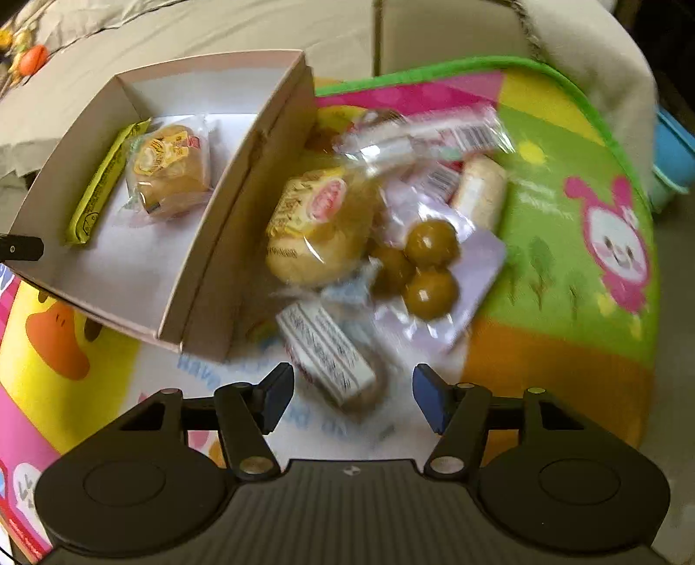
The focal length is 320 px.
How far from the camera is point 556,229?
0.171 meters

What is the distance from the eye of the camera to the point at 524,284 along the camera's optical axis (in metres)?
0.162

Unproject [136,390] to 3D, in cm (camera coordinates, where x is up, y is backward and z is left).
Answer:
(-5.4, -15.4, 12.9)

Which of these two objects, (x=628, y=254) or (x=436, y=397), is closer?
(x=436, y=397)

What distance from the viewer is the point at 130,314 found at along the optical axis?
0.165 meters

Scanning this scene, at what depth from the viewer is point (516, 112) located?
202mm

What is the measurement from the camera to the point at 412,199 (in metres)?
0.169

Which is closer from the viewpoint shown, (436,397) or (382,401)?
(436,397)

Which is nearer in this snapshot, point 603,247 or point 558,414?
point 558,414

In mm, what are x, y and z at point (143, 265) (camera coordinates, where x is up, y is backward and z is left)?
(22, -174, 134)

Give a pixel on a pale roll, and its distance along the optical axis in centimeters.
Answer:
(478, 189), 16.7 centimeters

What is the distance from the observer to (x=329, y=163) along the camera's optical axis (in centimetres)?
18.7

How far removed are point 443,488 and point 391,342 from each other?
114 mm

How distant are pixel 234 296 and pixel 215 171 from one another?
3.58 inches

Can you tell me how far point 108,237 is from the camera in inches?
7.08

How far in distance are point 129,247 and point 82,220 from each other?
0.185 ft

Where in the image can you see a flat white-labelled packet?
(328, 352)

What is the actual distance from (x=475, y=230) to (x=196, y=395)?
0.572ft

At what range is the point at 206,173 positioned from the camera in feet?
0.584
